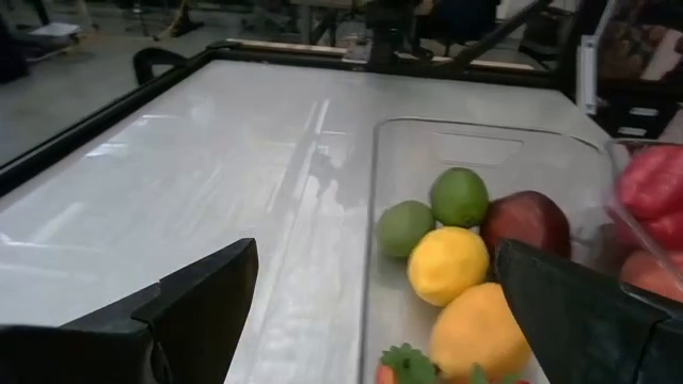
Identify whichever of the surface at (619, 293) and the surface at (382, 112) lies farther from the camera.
the surface at (382, 112)

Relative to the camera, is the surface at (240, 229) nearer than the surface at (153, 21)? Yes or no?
yes

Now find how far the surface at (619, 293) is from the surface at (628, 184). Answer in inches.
roughly 9.1 inches

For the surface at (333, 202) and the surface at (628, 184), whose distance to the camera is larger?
the surface at (333, 202)

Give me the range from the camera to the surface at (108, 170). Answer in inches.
roughly 15.0 inches

